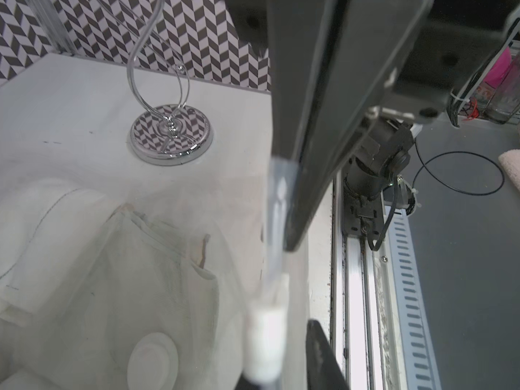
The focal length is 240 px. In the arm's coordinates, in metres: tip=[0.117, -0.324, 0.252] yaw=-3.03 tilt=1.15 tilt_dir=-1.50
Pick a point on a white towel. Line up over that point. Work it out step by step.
White towel: at (15, 256)
Spot straight below the gripper: (256, 368)
Offset right in the image ≈ -0.295 m
Offset up in the image ≈ 0.100 m
Image right, in the arm's axes = (cos(yaw), sin(yaw)) = (cos(-3.03), sin(-3.03)) = (-0.994, -0.111)
Image up, in the arm's axes = (-sin(yaw), cos(yaw)) = (0.111, -0.994)
Move = offset right × image right + offset up × image up = -0.295 × (-0.994, -0.111) + 0.100 × (0.111, -0.994) = (0.304, -0.067) m
Goal = tip + move = (0.117, -0.324) + (0.304, -0.067) = (0.421, -0.391) m
Length of the move = √(0.304² + (-0.067)²) = 0.311 m
Lined up to begin with (within 0.02 m)? 0.311 ≥ 0.02, so no
